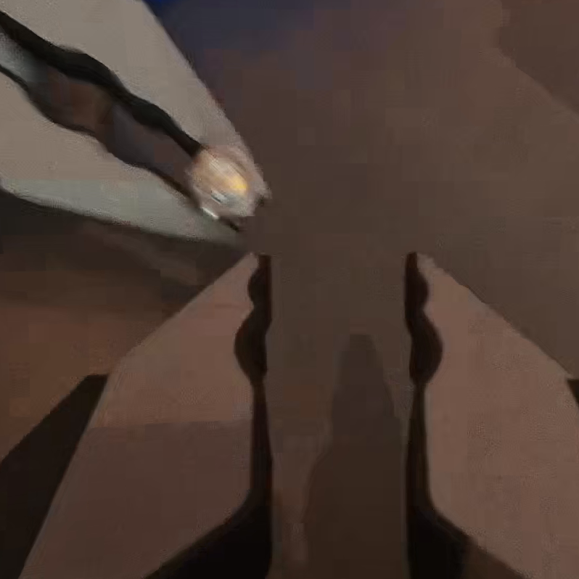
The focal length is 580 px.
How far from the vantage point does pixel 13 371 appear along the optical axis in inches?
10.21

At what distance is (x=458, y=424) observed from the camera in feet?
0.271

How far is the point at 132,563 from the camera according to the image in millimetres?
66

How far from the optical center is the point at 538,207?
21.5 centimetres

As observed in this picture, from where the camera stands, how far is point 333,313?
8.80 inches

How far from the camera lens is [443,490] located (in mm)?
72

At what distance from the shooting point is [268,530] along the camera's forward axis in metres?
0.073

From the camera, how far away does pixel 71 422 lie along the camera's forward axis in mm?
87

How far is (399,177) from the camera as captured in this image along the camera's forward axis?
0.240 metres
